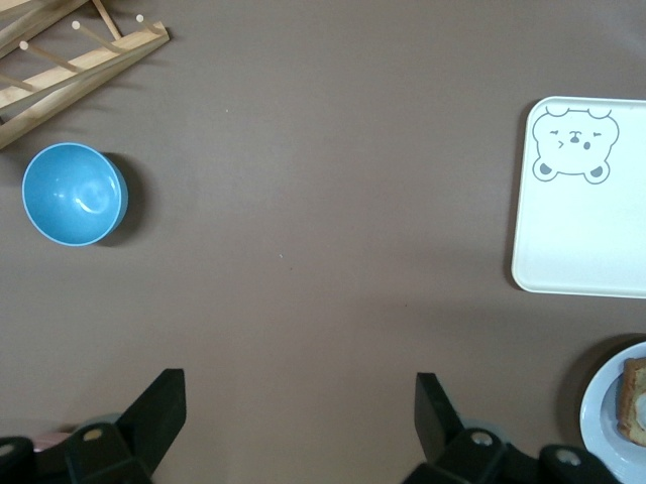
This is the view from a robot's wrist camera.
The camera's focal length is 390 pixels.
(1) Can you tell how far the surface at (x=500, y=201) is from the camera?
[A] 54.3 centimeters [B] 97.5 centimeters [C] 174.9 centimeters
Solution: A
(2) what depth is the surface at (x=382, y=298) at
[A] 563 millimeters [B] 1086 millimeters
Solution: A
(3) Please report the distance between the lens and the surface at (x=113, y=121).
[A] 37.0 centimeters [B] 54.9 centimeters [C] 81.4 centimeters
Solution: B
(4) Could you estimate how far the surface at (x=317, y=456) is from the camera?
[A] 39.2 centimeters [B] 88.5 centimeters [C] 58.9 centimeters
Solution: C
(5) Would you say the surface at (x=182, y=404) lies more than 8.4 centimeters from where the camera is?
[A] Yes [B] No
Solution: A
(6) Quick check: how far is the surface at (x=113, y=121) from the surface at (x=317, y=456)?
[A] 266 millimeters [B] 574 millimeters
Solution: B
